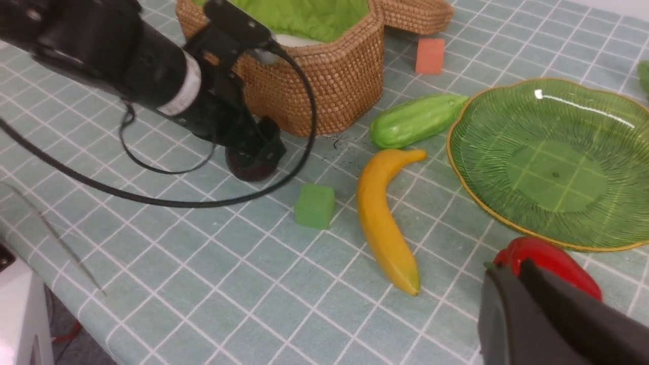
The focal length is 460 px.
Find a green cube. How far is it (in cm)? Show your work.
Position in the image: (314, 207)
Edge pixels: (310, 226), (319, 185)
Span in pixels = √((319 − 310)² + (226 − 185)²) = 42 px
Physical span ≈ 4.6 cm
Distance from the camera = focal length × physical span ÷ span in pixels = 460 × 4.6 ÷ 42 = 50.4 cm
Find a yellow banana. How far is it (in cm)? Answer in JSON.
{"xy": [393, 255], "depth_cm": 44.5}
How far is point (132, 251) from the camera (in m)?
0.503
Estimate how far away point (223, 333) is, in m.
0.437
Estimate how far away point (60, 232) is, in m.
0.527
